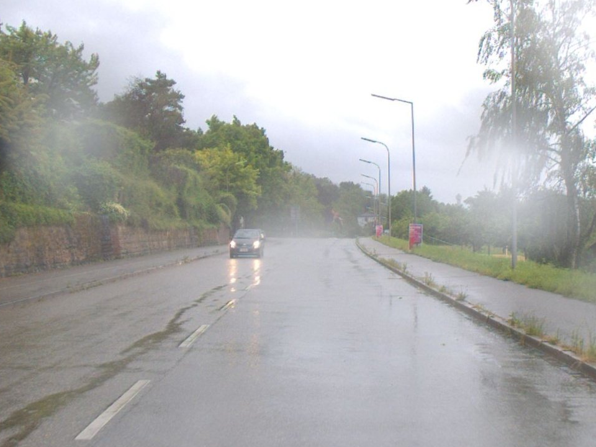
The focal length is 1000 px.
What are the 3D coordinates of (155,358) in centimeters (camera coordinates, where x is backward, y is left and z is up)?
(-1204, 169, -153)

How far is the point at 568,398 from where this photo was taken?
9.21 m

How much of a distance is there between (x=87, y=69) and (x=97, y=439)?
55.6 metres

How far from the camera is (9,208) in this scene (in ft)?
102

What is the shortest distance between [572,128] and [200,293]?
29272 millimetres

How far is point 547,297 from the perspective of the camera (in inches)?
770

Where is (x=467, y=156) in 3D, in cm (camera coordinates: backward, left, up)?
(-5135, -874, 329)

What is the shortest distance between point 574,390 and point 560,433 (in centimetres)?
210

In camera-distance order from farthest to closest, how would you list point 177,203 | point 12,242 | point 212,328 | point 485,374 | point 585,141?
point 177,203 → point 585,141 → point 12,242 → point 212,328 → point 485,374

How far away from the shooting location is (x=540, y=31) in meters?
47.9

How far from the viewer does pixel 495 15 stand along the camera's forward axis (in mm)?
47486

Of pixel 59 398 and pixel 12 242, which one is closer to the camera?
pixel 59 398

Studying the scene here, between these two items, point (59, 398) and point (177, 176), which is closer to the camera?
point (59, 398)

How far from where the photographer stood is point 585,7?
167 feet

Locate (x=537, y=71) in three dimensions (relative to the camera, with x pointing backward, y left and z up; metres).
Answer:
(-46.47, -11.24, 6.80)

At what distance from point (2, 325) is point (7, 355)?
3.73 meters

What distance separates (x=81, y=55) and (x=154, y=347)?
1989 inches

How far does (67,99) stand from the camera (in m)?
60.5

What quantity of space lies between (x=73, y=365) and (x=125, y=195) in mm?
42040

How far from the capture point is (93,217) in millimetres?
42008

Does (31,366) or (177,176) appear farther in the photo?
(177,176)

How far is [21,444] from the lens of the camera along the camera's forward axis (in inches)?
284

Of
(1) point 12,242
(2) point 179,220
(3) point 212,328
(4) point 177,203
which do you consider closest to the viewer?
(3) point 212,328
